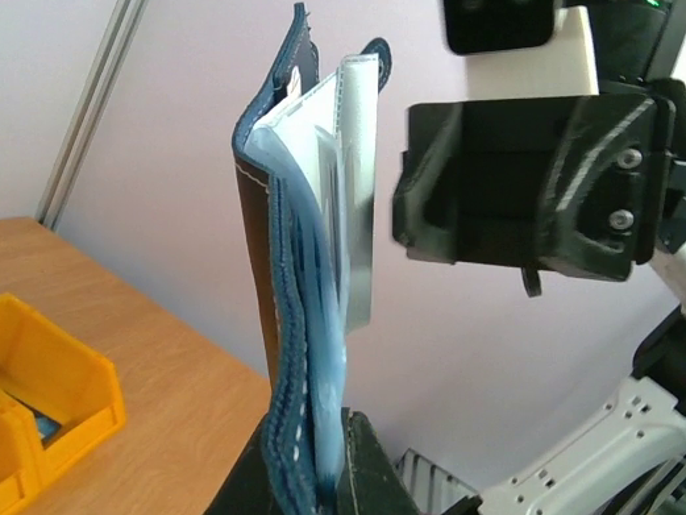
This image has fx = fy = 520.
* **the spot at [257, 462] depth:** 0.072 meters.
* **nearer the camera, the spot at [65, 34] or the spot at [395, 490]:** The spot at [395, 490].
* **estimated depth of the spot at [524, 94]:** 0.210 meters.
